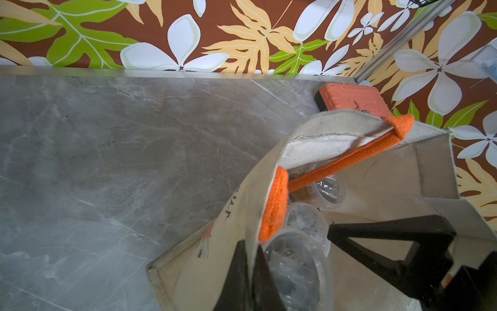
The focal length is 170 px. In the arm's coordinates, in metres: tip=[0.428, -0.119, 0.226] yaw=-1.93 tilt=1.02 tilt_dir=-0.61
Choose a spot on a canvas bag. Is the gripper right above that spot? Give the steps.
Canvas bag: at (406, 193)
Where the gripper would land: (196, 255)
Gap right in the image ≈ 0.220 m
Gap up in the image ≈ 0.061 m
Image right, in the arm's axes = (cos(yaw), sin(yaw)) = (cos(-1.93), sin(-1.93)) = (-0.352, -0.936)
Image up, in the arm's axes = (-sin(yaw), cos(yaw)) = (0.936, -0.352)
Move = gap right × image right + gap up × image up = 0.220 × (-0.352, -0.936) + 0.061 × (0.936, -0.352) = (-0.020, -0.227) m
New position = tip + move = (0.428, -0.119) + (-0.020, -0.227) = (0.408, -0.346) m
Length of the move = √((-0.020)² + (-0.227)²) = 0.228 m
Lined up (within 0.02 m)? 0.228 ≥ 0.02, so no
